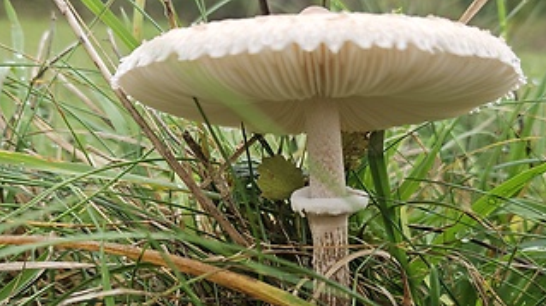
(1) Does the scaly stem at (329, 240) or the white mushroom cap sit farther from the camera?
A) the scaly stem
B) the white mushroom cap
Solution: A)
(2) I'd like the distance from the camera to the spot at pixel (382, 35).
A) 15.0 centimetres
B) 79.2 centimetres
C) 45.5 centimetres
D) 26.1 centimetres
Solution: D)
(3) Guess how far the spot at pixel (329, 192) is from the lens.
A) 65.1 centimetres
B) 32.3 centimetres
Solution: B)
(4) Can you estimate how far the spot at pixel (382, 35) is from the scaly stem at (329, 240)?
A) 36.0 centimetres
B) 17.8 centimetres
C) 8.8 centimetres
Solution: C)
